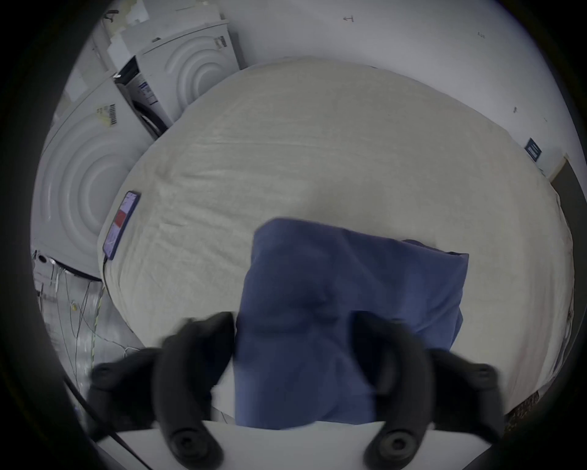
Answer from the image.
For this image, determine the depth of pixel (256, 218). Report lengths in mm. approximately 222 mm
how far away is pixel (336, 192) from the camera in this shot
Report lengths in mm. approximately 223 mm
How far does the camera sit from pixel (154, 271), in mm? approximately 215 mm
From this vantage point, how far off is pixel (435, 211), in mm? approximately 195 mm
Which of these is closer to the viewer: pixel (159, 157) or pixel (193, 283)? pixel (193, 283)
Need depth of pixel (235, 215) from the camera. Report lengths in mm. approximately 229 mm
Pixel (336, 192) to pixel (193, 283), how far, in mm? approximately 226 mm
